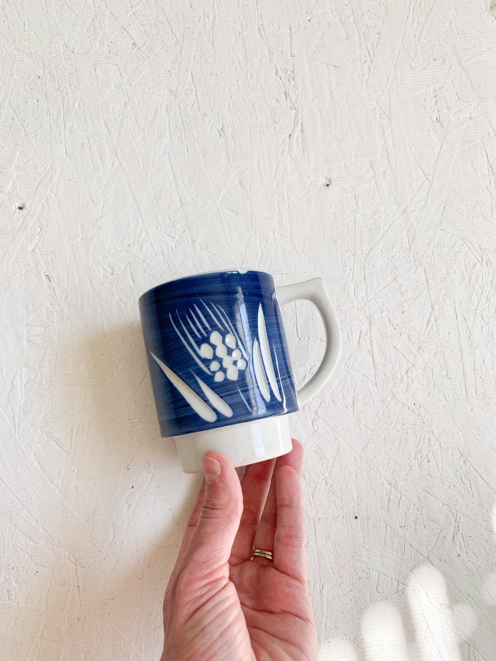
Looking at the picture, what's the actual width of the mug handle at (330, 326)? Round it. 3 centimetres.
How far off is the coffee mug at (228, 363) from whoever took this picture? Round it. 28 centimetres.
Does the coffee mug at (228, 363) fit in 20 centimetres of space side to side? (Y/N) Y.
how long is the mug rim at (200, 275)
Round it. 7 centimetres.
